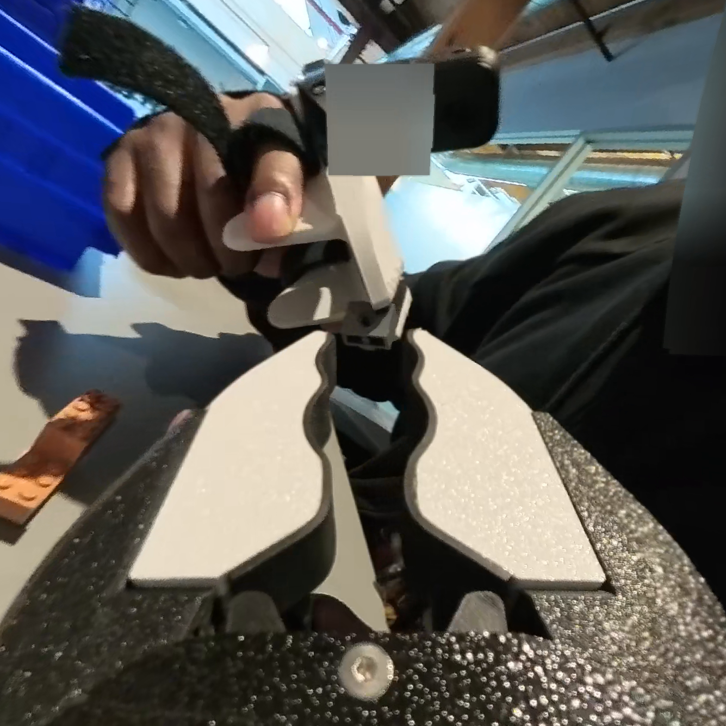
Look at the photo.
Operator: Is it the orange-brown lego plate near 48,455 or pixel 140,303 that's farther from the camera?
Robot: pixel 140,303
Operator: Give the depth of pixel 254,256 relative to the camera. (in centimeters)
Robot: 21.3 cm
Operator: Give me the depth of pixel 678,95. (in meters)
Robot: 2.458 m
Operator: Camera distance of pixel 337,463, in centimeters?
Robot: 34.5 cm
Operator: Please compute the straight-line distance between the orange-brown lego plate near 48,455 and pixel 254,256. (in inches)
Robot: 4.7 in
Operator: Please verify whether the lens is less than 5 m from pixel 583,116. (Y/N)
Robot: Y
